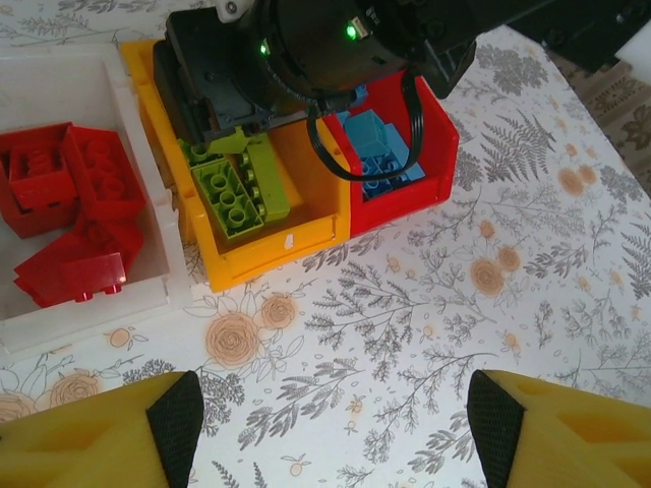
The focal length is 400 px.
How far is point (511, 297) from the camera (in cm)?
40.7
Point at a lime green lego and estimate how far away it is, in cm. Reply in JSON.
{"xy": [258, 168], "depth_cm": 32.4}
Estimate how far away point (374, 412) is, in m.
0.317
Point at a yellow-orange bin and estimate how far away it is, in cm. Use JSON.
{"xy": [317, 224], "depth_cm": 31.0}
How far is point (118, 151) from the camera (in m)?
0.273
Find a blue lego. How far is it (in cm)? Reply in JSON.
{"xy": [364, 127], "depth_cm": 35.9}
